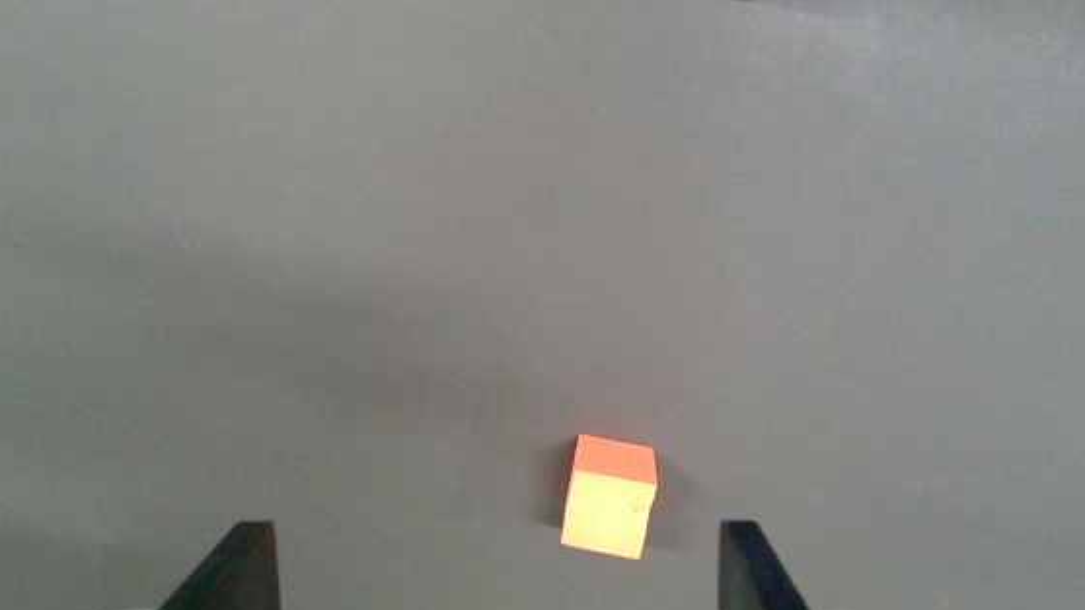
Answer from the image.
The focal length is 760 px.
[request] Would you say the orange block is wider than 0.08m? True or false?
[reply] false
[request] depth of the orange block
I need it in meters. No need to be exact.
[reply] 0.54
